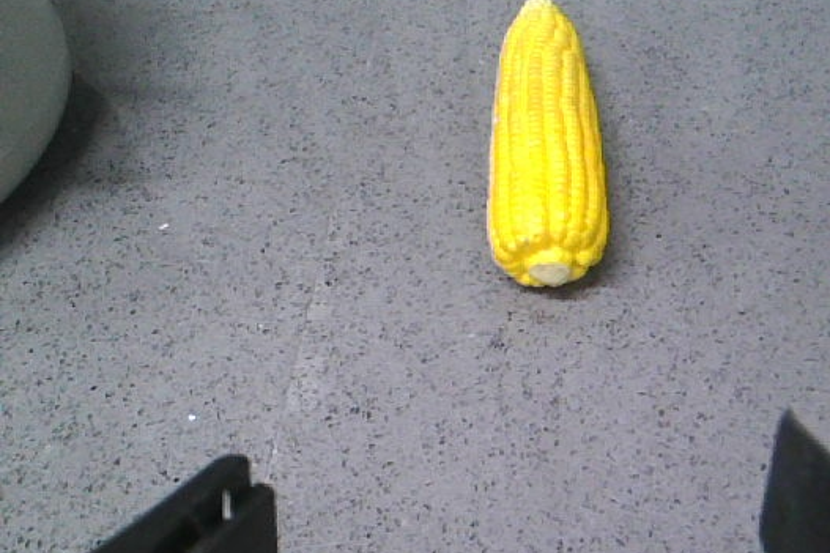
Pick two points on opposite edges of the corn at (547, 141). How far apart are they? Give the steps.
Real size ≈ 4.8 cm
Edges: (492, 141), (600, 141)
Size in the image = 600 - 492 = 108 px
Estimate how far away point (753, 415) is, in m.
0.301
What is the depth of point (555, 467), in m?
0.292
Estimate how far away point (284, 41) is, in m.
0.451
